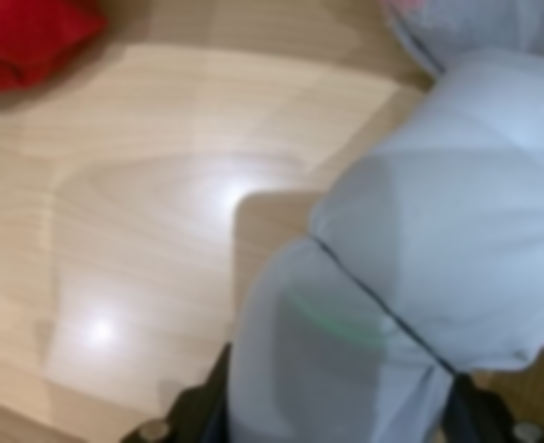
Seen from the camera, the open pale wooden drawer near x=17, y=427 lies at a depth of 13.0 centimeters.
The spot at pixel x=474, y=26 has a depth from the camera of 8.6 centimeters.
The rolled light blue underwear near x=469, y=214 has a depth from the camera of 6.6 centimeters.
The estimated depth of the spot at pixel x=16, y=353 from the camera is 13.6 centimeters.
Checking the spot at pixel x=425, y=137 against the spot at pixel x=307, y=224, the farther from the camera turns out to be the spot at pixel x=307, y=224.
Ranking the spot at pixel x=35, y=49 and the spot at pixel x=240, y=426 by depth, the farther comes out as the spot at pixel x=35, y=49.
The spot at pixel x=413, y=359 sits 7.0 centimeters from the camera.
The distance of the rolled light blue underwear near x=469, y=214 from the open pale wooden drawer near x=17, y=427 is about 18.5 centimeters.
